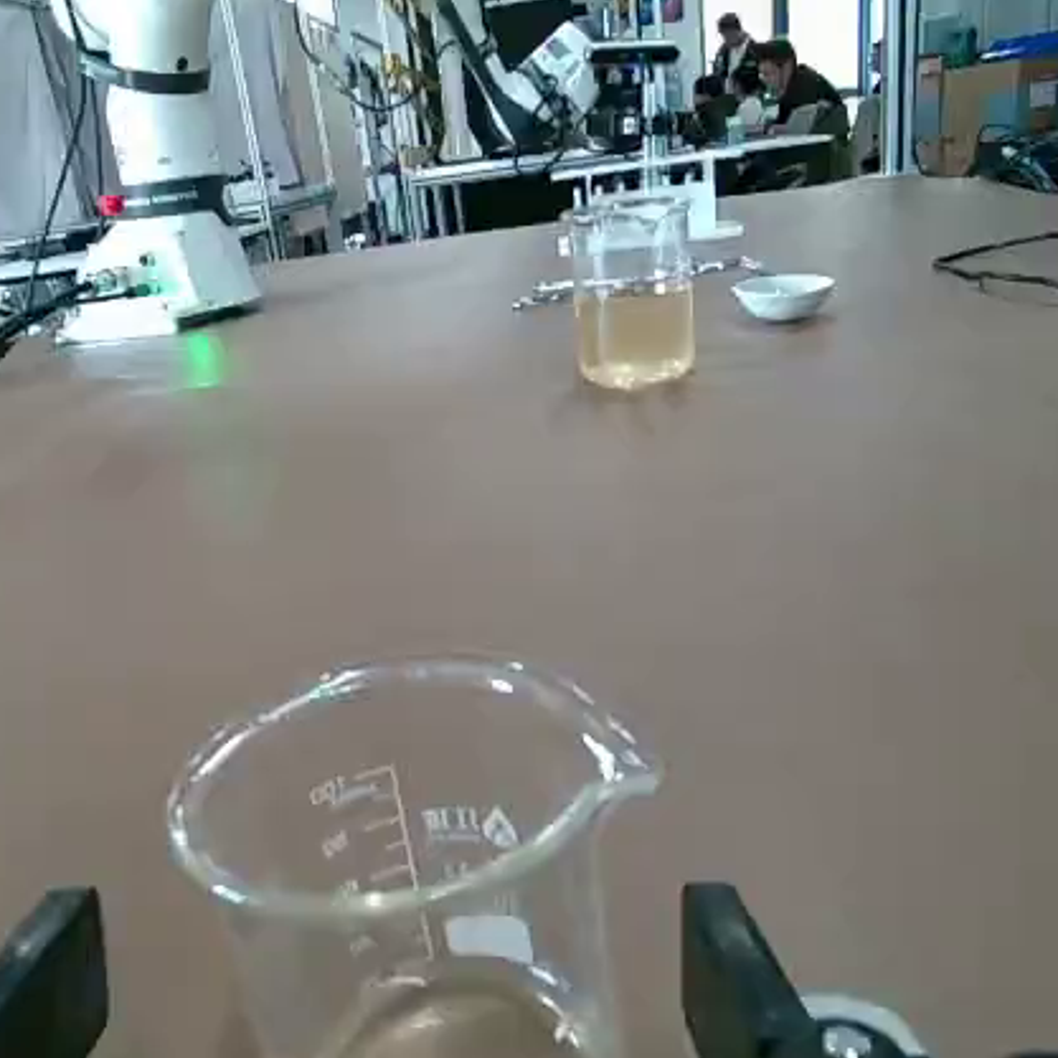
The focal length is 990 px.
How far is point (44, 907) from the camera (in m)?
0.134
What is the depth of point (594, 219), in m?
0.566
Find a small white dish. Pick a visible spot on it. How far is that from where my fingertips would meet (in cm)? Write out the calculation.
Where the fingertips would meet: at (401, 889), depth ≈ 15.6 cm
Small white dish: at (775, 298), depth ≈ 67.1 cm
Ahead = object depth - fingertip depth = 67.1 - 15.6 = 51.5 cm
Right of the fingertips ≈ 22.7 cm
Down from the fingertips ≈ -22.3 cm
Straight-line distance = √(ahead² + right² + down²) = √(51.5² + 22.7² + (-22.3)²) = 60.5 cm
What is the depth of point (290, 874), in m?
0.160
